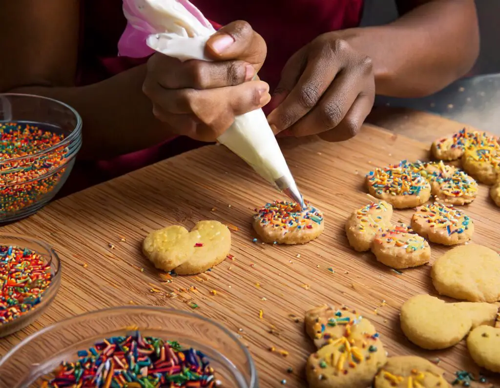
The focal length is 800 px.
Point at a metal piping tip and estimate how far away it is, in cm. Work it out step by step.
Position in the image: (290, 189)
Endpoints: (280, 178), (305, 207)
Size in pixels = √((305 − 280)² + (207 − 178)²) = 38 px
Actual size ≈ 2.9 cm
Distance from the camera = focal length × actual size / size in pixels = 800 × 2.9 / 38 = 61.1 cm
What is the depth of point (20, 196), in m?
0.58
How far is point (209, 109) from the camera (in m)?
0.54
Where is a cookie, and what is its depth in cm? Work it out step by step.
Position in the image: (442, 320)
Endpoints: (401, 323), (496, 315)
Size in pixels = √((496 − 401)² + (323 − 315)²) = 95 px
Actual size ≈ 6.0 cm
Distance from the camera = focal length × actual size / size in pixels = 800 × 6.0 / 95 = 50.5 cm
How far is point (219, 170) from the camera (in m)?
0.68
